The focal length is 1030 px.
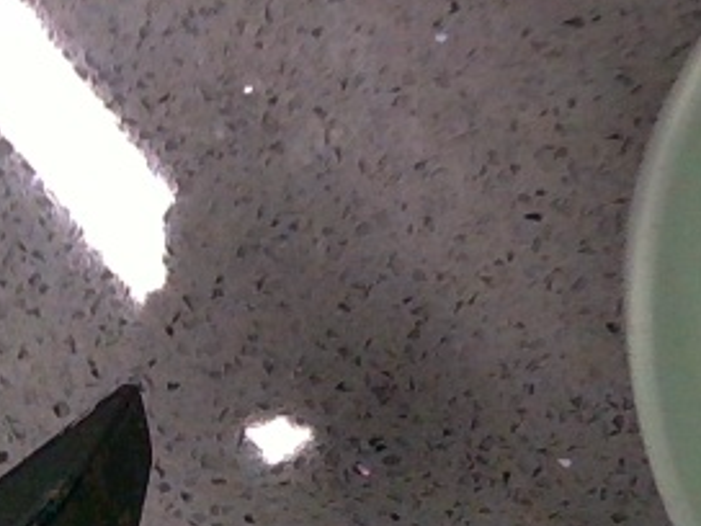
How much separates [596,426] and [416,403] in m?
0.033

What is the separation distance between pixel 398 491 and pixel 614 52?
8.6 cm

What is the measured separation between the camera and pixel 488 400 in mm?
182

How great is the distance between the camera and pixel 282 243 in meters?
0.179

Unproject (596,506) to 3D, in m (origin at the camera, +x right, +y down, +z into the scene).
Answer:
(0.045, 0.044, 0.185)

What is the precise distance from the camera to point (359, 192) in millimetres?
177

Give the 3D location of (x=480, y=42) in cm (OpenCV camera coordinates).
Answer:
(2.2, -3.8, 17.3)

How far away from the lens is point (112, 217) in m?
0.179

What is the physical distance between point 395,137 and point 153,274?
47 mm

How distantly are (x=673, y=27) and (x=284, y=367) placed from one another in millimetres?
90

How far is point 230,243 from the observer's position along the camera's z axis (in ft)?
0.588

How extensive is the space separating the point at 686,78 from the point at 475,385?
0.263ft

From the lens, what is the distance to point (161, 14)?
6.84 inches

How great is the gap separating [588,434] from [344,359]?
0.150 ft

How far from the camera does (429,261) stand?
17.9 cm

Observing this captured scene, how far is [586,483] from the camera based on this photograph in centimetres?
18.4

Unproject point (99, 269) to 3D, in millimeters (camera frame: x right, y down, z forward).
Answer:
(-42, 1, 180)

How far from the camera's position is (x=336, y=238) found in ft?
0.586
